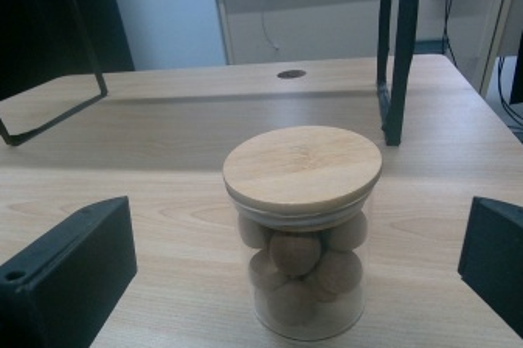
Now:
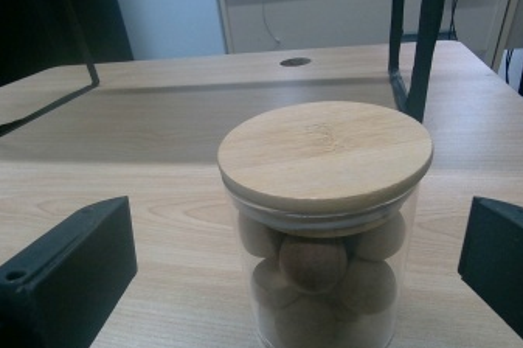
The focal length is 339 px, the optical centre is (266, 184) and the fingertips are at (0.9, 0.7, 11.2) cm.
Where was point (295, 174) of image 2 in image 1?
[280, 185]
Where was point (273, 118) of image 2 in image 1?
[266, 140]
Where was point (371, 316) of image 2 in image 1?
[342, 295]
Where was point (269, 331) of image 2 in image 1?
[262, 309]
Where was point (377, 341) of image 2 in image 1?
[349, 316]
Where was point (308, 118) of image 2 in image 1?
[293, 141]
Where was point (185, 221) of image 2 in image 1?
[192, 222]
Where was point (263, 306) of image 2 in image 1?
[257, 288]
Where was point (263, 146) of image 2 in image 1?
[257, 163]
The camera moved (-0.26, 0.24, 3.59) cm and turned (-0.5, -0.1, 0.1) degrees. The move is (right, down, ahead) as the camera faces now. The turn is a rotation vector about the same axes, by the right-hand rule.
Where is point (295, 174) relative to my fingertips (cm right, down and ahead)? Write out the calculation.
Same point in image 1: (280, 185)
Lens distortion: small
Without the rotation = (280, 185) rotated by (0.5, 0.1, -0.1) degrees = (281, 182)
Disparity in x = 281 - 295 = -14 px
Pixels from centre = 281 - 266 = 15 px
Depth = (focal length * move right - pixels from centre * move ahead) / disparity = (339 * (-0.26) - 15 * 3.59) / (-14) = (-88.14 - 53.85) / (-14) = -141.99 / (-14) = 10.1 cm
Right of the camera = (x - centre x) * depth / focal length = (295 - 266) * 10.1 / 339 = 0.9 cm
Down from the camera = (y - centre y) * depth / focal length = (174 - 184) * 10.1 / 339 = -0.3 cm
From the fingertips = (right, down, depth) - fingertips = (0.9, -0.3, 10.1) - (0.9, 0.7, 11.2) = (0.0, -1.0, -1.1) cm
Would closing now pinch that exact spot? maybe
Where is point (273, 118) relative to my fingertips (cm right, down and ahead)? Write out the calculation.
Same point in image 1: (266, 140)
Lens distortion: small
Without the rotation = (266, 140) rotated by (0.5, 0.1, -0.1) degrees = (267, 137)
Disparity in y = 137 - 118 = 19 px
Pixels from centre = 137 - 184 = -47 px
Depth = (focal length * move down - pixels from centre * move ahead) / disparity = (339 * 0.24 - (-47) * 3.59) / 19 = (81.36 - (-168.73)) / 19 = 250.09 / 19 = 13.2 cm
Right of the camera = (x - centre x) * depth / focal length = (273 - 266) * 13.2 / 339 = 0.3 cm
Down from the camera = (y - centre y) * depth / focal length = (118 - 184) * 13.2 / 339 = -2.6 cm
From the fingertips = (right, down, depth) - fingertips = (0.3, -2.6, 13.2) - (0.9, 0.7, 11.2) = (-0.6, -3.3, 2.0) cm
Would closing now pinch that exact spot? no
